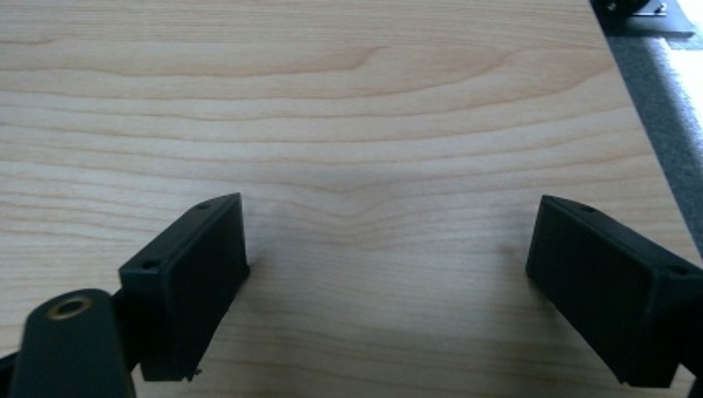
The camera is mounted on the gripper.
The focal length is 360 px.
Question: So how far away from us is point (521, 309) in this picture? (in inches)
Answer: 3.9 in.

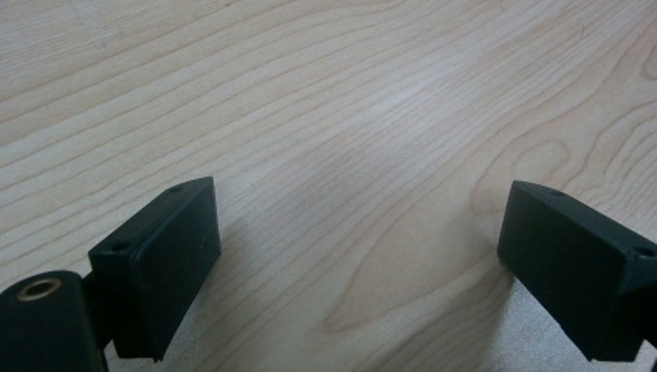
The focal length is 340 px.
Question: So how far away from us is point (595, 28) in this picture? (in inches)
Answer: 5.6 in.

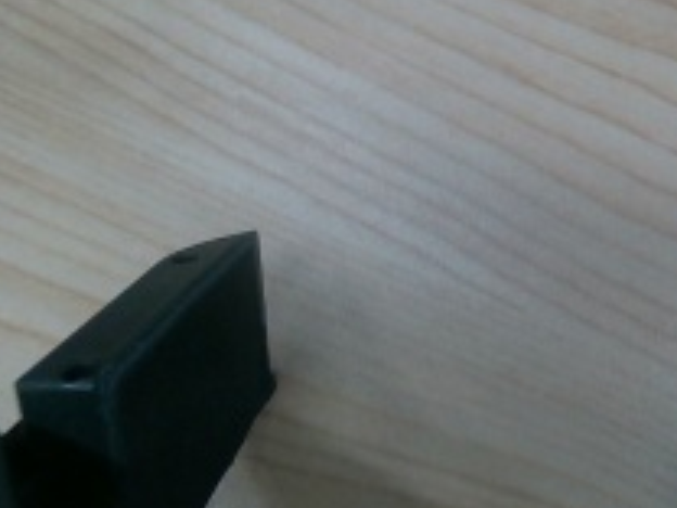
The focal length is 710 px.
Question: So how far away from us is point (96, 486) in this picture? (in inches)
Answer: 2.6 in.

